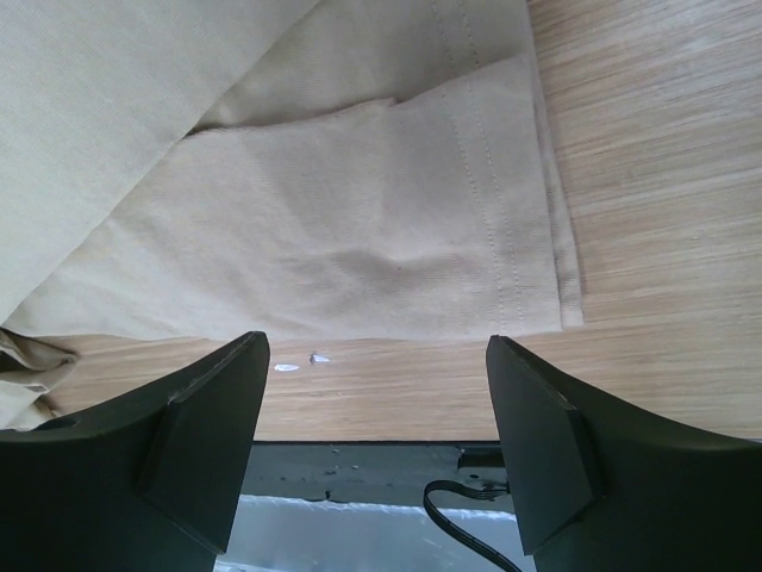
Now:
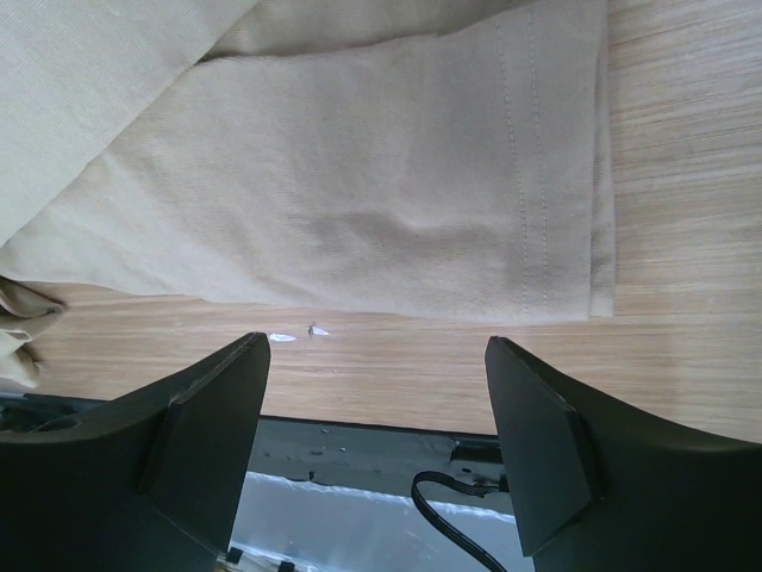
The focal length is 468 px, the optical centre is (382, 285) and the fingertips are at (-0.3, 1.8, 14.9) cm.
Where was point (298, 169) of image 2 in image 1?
[284, 220]
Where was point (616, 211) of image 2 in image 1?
[574, 232]
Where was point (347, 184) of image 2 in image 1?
[330, 228]
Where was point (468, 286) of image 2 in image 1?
[451, 309]
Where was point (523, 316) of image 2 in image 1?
[503, 331]
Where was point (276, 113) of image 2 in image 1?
[259, 173]
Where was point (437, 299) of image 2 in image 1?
[424, 323]
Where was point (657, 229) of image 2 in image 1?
[614, 243]
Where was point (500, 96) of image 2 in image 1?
[455, 147]
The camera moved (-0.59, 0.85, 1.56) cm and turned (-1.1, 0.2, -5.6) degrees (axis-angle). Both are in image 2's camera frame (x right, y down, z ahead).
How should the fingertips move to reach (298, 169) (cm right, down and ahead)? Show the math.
In image 1: (284, 220)
Lens distortion: small
With the camera's turn undone = (284, 220) rotated by (1.1, -0.2, 5.6) degrees = (289, 201)
Shift in y = 201 - 169 = 32 px
Pixels from centre = 201 - 285 = -84 px
Depth = (focal length * move down - pixels from centre * move ahead) / shift = (468 * 0.85 - (-84) * 1.56) / 32 = (397.8 - (-131.04)) / 32 = 528.84 / 32 = 16.5 cm
Right of the camera = (x - centre x) * depth / focal length = (298 - 382) * 16.5 / 468 = -3.0 cm
Down from the camera = (y - centre y) * depth / focal length = (169 - 285) * 16.5 / 468 = -4.1 cm
Offset = (right, down, depth) - fingertips = (-3.0, -4.1, 16.5) - (-0.3, 1.8, 14.9) = (-2.7, -5.9, 1.6) cm
Would closing now pinch that exact spot? no
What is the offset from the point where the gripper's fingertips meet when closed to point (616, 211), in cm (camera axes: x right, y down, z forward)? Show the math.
In image 1: (574, 232)
Lens distortion: small
With the camera's turn undone = (574, 232) rotated by (1.1, -0.2, 5.6) degrees = (577, 242)
Shift in x = 577 - 616 = -39 px
Pixels from centre = 577 - 382 = 195 px
Depth = (focal length * move right - pixels from centre * move ahead) / shift = (468 * (-0.59) - 195 * 1.56) / (-39) = (-276.12 - 304.2) / (-39) = -580.32 / (-39) = 14.9 cm
Right of the camera = (x - centre x) * depth / focal length = (616 - 382) * 14.9 / 468 = 7.5 cm
Down from the camera = (y - centre y) * depth / focal length = (211 - 285) * 14.9 / 468 = -2.4 cm
Offset = (right, down, depth) - fingertips = (7.5, -2.4, 14.9) - (-0.3, 1.8, 14.9) = (7.8, -4.2, 0.0) cm
Would closing now pinch that exact spot? no
